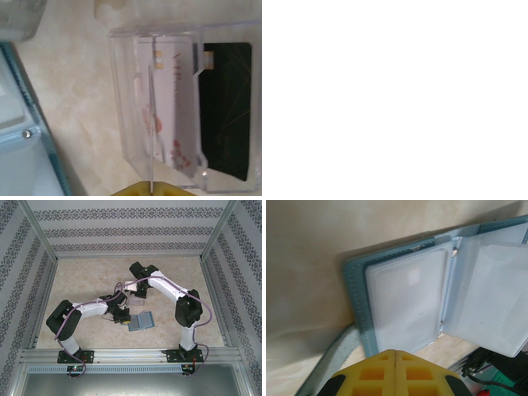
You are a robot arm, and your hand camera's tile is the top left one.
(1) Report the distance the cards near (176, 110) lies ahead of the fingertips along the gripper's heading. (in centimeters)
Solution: 6.6 cm
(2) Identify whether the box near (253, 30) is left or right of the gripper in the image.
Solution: Right
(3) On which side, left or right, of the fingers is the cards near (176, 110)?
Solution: Right
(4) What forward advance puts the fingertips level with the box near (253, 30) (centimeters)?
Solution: 12.6 cm
